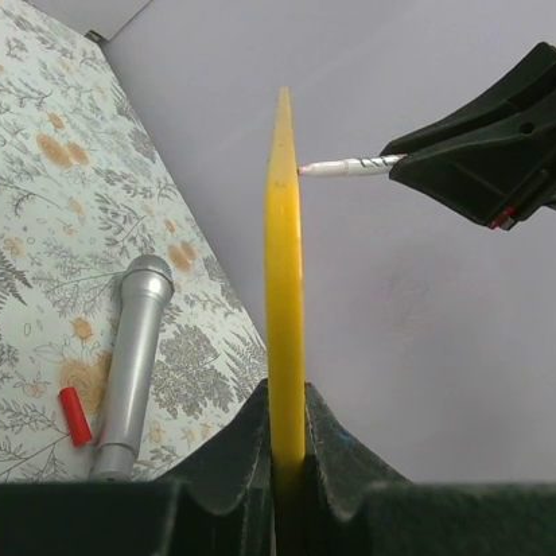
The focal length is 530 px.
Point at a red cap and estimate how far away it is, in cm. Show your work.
Pixel: (77, 423)
Edges: (65, 387), (84, 445)
Span in the image = √((84 − 65)² + (445 − 387)²) = 61 px
True span ≈ 4.4 cm
Distance from the camera = focal length × true span / span in the image = 530 × 4.4 / 61 = 38.2 cm
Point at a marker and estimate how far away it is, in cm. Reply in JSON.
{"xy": [354, 167], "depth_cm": 30.2}
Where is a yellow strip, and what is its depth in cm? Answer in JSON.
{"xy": [283, 248], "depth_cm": 8.4}
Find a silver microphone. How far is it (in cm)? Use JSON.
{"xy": [146, 283], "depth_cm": 47.8}
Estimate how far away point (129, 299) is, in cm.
46.7
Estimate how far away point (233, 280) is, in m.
0.776
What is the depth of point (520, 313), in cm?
68.8
